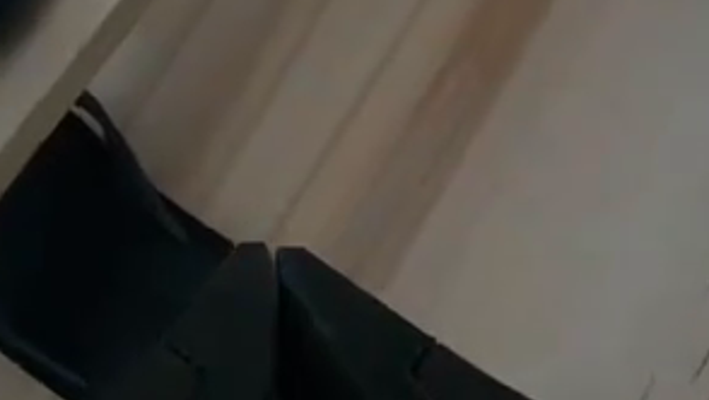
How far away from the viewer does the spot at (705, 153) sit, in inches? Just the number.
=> 12.3
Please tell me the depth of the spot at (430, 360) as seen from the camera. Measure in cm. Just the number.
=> 7.5
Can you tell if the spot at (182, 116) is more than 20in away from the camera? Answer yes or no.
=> No.
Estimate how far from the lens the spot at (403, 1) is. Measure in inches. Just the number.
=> 14.1
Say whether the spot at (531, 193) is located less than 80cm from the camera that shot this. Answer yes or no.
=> Yes.
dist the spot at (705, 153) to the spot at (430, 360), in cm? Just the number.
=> 26.7
